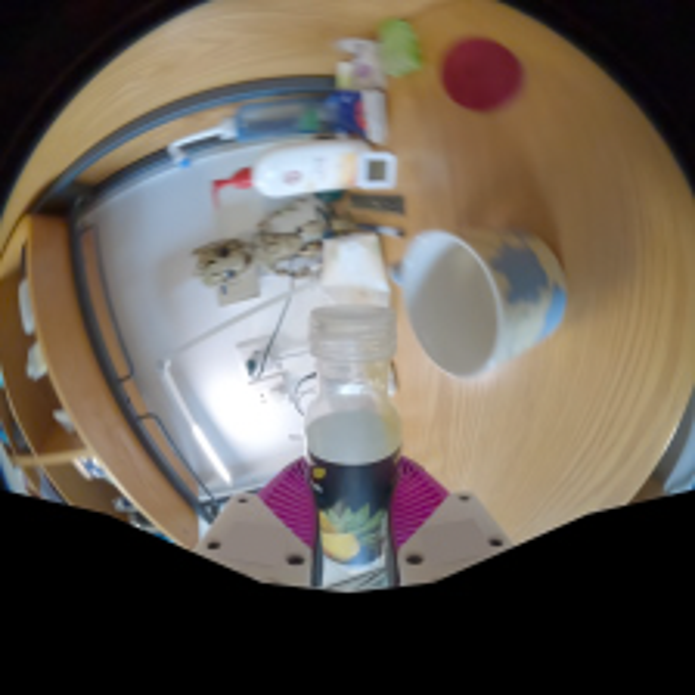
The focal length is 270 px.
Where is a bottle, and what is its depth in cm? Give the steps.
Pixel: (352, 429)
Edge pixels: (308, 439), (398, 439)
Size in the image = 398 - 308 = 90 px
Physical size ~ 3.6 cm
Depth = focal length * physical size / size in the image = 270 * 3.6 / 90 = 10.8 cm
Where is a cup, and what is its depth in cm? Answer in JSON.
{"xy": [476, 299], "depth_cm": 16.4}
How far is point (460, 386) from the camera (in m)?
0.276
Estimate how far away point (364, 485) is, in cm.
10.0
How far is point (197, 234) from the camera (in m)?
0.438
